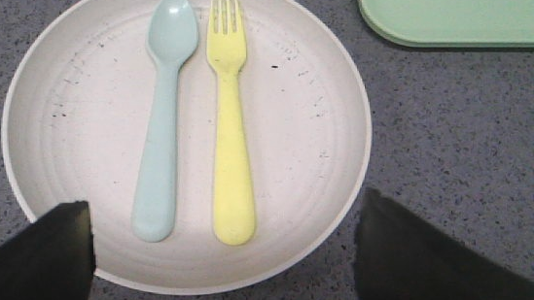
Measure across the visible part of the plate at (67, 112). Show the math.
Real size ≈ 19.3 cm
Opposite edges: (2, 133), (371, 133)
Size in pixels = 371 - 2 = 369 px
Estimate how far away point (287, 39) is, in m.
0.31
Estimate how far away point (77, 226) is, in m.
0.10
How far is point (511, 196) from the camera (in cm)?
27.4
